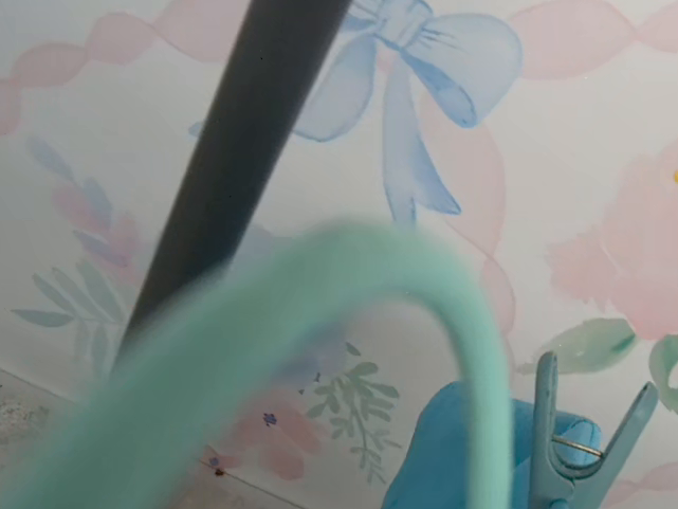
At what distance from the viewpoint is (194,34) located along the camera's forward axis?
0.448 meters

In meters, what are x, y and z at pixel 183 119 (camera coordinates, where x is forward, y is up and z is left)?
(0.475, 0.076, 0.091)

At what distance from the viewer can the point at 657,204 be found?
440 mm

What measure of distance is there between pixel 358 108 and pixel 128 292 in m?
0.220

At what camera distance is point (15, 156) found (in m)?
0.508

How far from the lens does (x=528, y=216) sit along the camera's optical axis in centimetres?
46.2

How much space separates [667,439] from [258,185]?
0.456m

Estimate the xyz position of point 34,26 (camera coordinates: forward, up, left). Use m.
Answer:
(0.463, 0.121, 0.170)

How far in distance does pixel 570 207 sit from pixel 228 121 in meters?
0.314

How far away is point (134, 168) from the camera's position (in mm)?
498

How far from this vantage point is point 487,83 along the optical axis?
16.81 inches

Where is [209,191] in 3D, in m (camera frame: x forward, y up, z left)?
(0.210, 0.015, 0.034)

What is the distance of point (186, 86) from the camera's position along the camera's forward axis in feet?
1.524

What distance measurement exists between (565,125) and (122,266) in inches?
12.57

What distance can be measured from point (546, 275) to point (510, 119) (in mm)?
110

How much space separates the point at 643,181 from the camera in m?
0.434

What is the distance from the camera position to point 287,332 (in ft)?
0.232
